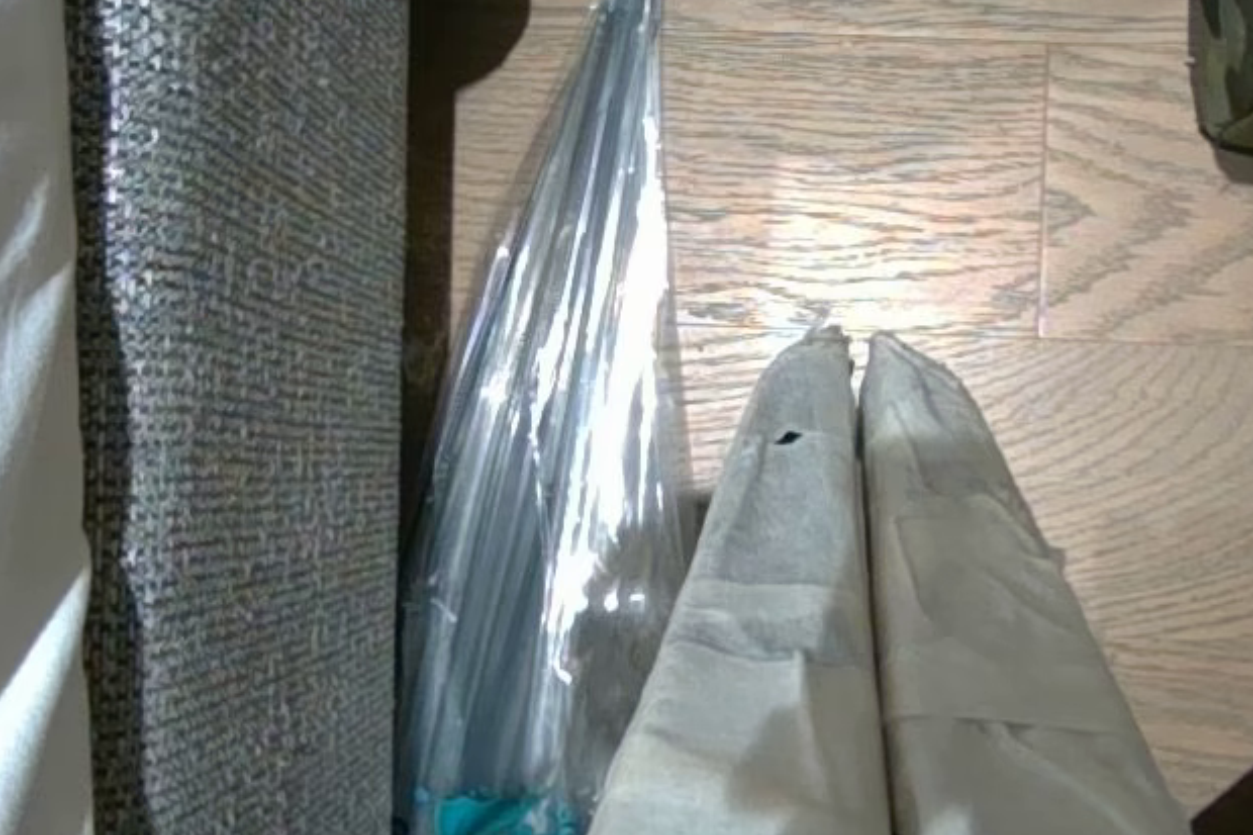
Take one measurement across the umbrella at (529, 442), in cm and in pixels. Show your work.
True span ≈ 10.5 cm
Opposite edges: (439, 424), (684, 475)
Apparent span = √((684 - 439)² + (475 - 424)²) = 250 px
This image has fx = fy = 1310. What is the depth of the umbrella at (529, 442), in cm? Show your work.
Distance from the camera = focal length × true span / apparent span = 1310 × 10.5 / 250 = 55.0 cm
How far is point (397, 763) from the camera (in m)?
0.526
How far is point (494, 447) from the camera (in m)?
0.535
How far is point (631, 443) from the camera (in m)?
0.538
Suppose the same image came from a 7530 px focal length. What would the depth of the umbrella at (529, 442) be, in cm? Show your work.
Distance from the camera = focal length × true span / apparent span = 7530 × 10.5 / 250 = 316.3 cm
